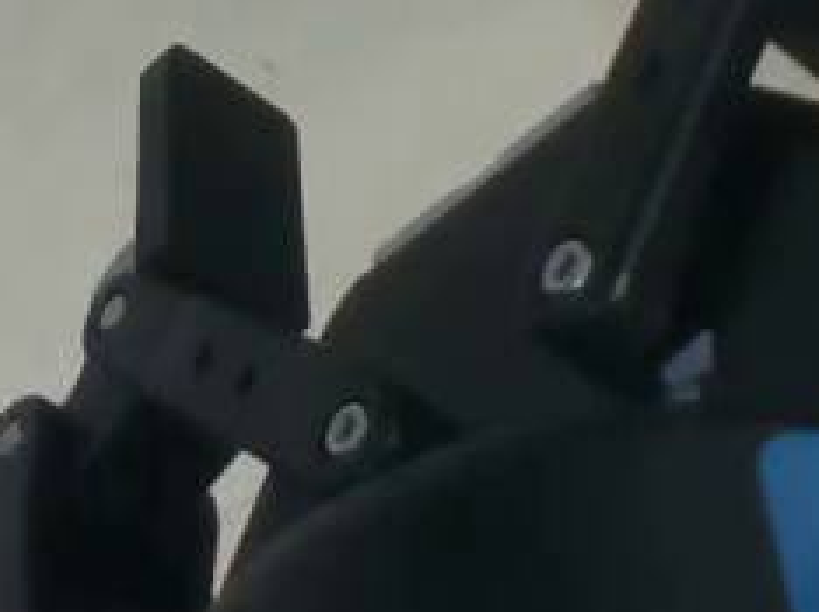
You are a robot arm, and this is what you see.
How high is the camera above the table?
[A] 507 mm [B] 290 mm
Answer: [A] 507 mm
